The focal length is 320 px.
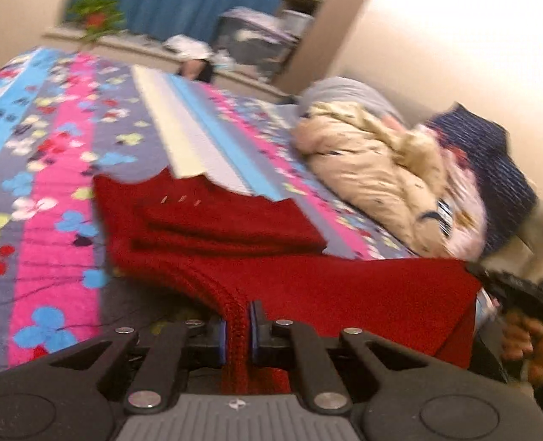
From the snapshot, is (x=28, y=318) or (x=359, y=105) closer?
(x=28, y=318)

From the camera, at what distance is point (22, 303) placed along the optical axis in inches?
10.81

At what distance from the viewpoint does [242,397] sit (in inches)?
2.38

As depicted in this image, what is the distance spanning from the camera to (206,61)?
2.12m

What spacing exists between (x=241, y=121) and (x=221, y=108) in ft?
0.45

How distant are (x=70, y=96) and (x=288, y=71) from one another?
2.07 m

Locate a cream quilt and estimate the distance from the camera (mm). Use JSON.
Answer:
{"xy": [375, 168], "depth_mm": 1115}

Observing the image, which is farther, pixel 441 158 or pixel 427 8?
pixel 427 8

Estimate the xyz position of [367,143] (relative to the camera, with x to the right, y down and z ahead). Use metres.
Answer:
(0.371, -0.292, 1.147)

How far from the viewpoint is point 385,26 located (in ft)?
6.92

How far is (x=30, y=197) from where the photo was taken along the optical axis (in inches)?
16.21

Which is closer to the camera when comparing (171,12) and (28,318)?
(28,318)

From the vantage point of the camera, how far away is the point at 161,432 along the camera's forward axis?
0.05 metres

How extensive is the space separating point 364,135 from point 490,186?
0.61 metres

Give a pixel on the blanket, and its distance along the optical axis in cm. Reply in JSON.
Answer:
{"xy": [36, 200], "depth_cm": 41.3}

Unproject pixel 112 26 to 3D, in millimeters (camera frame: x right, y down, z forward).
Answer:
(-1109, -1435, 1775)

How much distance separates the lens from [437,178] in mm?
1144

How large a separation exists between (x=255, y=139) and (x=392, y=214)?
0.61 metres

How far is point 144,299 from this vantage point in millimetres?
385
